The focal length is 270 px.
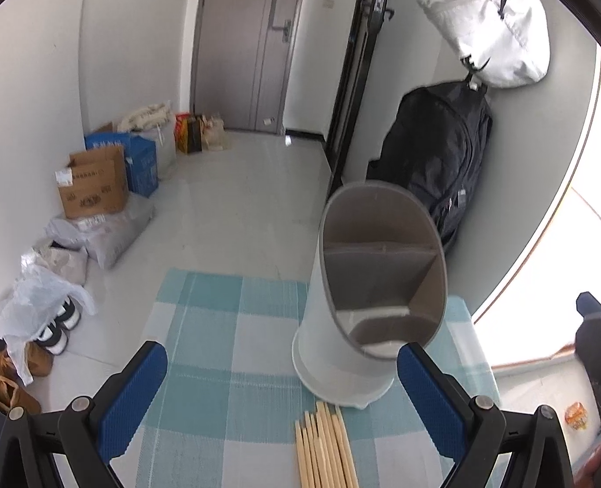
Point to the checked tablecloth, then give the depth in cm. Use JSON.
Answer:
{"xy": [211, 436], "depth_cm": 18.2}

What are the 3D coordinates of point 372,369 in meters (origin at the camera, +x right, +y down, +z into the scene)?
(0.053, 0.089, 0.176)

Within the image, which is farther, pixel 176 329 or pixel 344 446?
pixel 176 329

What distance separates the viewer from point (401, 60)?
0.82 metres

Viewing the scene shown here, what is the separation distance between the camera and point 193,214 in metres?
1.15

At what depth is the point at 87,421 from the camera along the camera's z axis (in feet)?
0.15

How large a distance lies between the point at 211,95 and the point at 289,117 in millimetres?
733

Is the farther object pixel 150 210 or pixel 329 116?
pixel 329 116

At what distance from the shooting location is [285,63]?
1.94 metres

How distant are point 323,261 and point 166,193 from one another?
4.301 ft

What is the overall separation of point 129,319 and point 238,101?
2.10m

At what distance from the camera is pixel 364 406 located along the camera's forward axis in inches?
8.62

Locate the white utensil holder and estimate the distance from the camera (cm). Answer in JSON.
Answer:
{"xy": [352, 348], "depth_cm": 16.7}

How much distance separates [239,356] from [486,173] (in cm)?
52.6

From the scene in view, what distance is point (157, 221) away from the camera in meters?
1.07

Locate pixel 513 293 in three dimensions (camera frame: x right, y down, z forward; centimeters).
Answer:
(40.8, 8.1, 39.4)

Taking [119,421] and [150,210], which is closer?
[119,421]

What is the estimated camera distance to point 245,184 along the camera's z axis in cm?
145.6

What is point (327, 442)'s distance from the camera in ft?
0.64
